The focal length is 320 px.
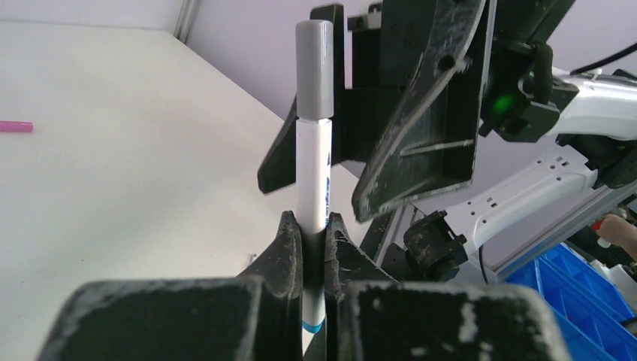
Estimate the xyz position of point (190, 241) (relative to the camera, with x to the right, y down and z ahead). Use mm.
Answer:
(-166, 75, 411)

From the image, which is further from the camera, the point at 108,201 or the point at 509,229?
the point at 509,229

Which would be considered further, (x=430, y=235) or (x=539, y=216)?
(x=539, y=216)

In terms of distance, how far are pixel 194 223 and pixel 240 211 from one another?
0.257 ft

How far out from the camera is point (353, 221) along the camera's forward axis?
0.638 metres

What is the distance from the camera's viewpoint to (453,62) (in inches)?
5.80

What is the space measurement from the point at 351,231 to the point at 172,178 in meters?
0.327

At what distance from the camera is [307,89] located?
9.7cm

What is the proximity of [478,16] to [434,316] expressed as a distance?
0.518ft

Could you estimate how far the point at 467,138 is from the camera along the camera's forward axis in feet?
0.549

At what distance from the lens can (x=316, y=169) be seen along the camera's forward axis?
0.105 m

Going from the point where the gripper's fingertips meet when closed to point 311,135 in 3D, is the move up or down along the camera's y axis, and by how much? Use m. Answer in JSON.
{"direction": "up", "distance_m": 0.032}

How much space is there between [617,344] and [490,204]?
594 millimetres

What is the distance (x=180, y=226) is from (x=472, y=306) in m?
0.436

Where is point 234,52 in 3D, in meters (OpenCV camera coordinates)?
(-0.219, -0.332, 0.822)

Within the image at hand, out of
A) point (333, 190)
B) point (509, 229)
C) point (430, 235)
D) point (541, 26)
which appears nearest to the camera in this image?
point (541, 26)

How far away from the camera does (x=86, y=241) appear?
34.4cm

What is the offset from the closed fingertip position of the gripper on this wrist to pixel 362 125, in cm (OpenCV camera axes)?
(2.9, -5.5, 6.4)

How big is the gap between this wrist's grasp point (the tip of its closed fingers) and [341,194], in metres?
0.543

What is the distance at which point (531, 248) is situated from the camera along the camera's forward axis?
733 mm

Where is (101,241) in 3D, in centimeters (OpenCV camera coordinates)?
(-24.0, 6.6, 35.1)

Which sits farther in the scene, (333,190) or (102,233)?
(333,190)

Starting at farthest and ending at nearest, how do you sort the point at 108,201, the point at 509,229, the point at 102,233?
the point at 509,229
the point at 108,201
the point at 102,233

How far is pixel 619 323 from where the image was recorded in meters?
0.735

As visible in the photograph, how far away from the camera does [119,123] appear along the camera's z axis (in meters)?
0.497

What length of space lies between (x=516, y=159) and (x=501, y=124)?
20.41 inches

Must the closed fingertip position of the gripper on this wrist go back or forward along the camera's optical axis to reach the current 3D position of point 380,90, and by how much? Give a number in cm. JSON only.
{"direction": "forward", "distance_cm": 5.1}
